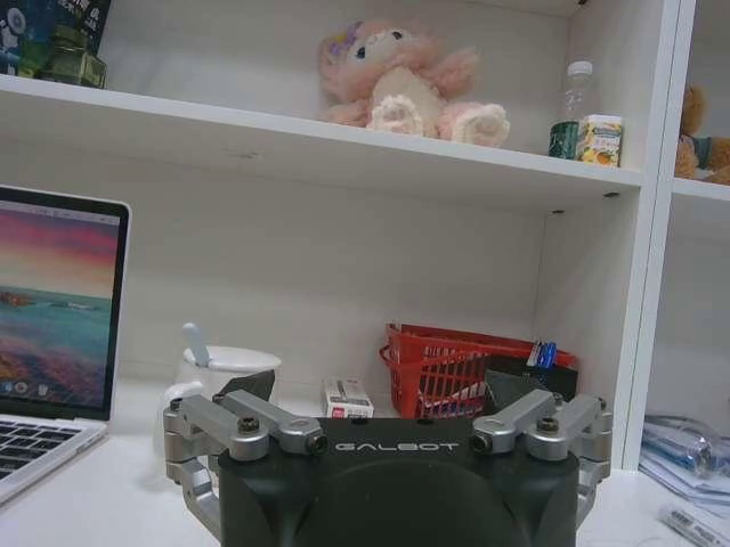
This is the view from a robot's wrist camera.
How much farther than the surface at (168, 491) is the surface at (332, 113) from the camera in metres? about 0.323 meters
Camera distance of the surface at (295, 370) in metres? about 0.728 meters
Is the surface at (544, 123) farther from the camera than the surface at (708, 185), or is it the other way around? the surface at (544, 123)
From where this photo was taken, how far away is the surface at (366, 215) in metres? about 0.736 meters
